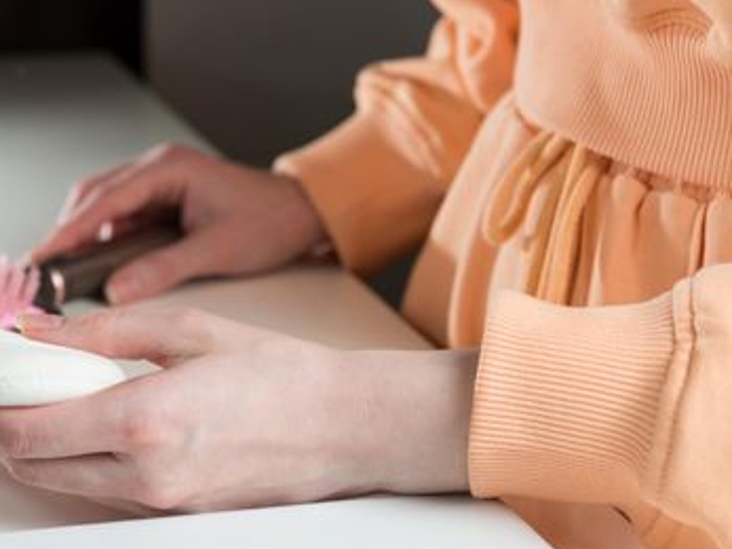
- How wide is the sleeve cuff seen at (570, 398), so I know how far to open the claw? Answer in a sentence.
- I'd put it at 8.3 centimeters.
